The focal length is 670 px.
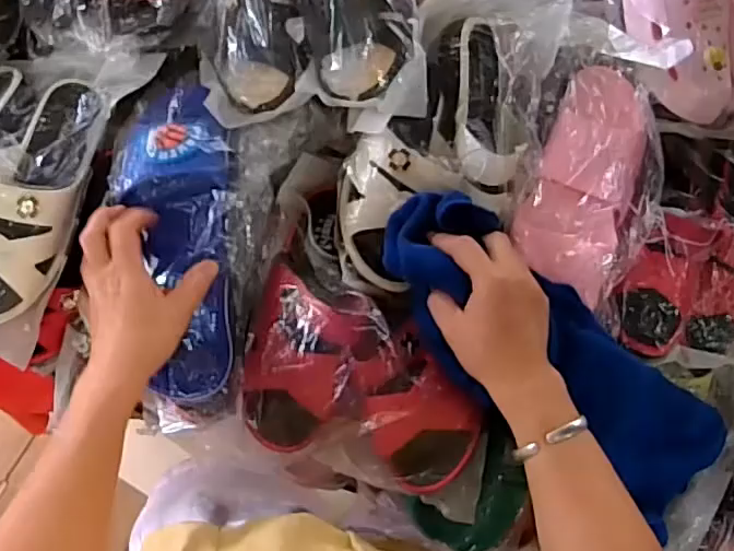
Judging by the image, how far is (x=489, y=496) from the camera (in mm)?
534

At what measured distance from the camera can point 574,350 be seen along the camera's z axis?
50.6 cm

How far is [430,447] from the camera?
0.525 m

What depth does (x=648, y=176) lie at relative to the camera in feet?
1.779

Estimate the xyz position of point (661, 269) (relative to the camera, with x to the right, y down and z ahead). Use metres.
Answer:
(0.254, 0.004, 0.535)

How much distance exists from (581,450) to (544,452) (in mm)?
26

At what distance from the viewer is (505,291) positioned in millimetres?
478

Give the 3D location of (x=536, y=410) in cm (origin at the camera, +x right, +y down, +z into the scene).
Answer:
(12.3, 9.6, 46.1)

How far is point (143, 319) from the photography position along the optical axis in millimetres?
463

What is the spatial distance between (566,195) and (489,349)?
16.5 centimetres

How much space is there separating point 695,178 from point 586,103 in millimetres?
140

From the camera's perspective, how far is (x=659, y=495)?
1.879 ft

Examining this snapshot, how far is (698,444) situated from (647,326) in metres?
0.137

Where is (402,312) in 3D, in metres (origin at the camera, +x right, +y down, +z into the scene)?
(0.030, 0.030, 0.549)

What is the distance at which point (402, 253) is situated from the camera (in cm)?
50.7

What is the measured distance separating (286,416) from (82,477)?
0.164 meters

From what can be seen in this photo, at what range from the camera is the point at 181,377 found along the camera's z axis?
504 mm
